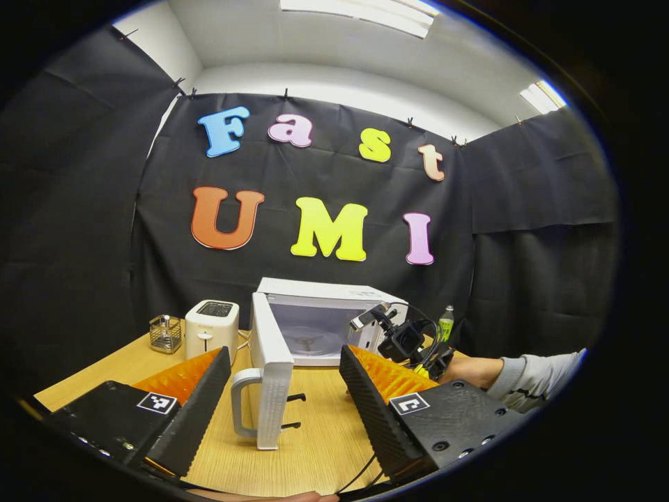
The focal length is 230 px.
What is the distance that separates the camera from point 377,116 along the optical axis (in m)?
1.09

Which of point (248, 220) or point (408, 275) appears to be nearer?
point (248, 220)

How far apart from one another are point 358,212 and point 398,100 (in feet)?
3.62

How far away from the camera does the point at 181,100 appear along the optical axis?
0.71 meters

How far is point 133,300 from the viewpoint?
0.61 meters

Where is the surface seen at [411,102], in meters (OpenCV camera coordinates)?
(0.656, -1.249, 1.255)

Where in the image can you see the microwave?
(336, 307)

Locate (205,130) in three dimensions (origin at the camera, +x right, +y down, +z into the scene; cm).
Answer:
(-58.1, -67.0, 78.9)

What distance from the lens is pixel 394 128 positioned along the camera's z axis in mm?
1121

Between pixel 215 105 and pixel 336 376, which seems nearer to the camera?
pixel 336 376

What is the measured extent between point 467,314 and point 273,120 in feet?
5.15

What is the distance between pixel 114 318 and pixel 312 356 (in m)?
0.78

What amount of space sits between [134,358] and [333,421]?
478 millimetres

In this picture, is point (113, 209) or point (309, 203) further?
point (309, 203)

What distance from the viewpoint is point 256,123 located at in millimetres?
884

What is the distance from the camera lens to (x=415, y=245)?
3.413ft

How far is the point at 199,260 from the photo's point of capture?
0.75 m

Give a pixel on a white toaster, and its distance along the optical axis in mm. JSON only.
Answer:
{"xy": [211, 328], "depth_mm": 402}

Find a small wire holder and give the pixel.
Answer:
[166,332]

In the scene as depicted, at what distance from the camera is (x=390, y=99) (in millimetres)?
1187
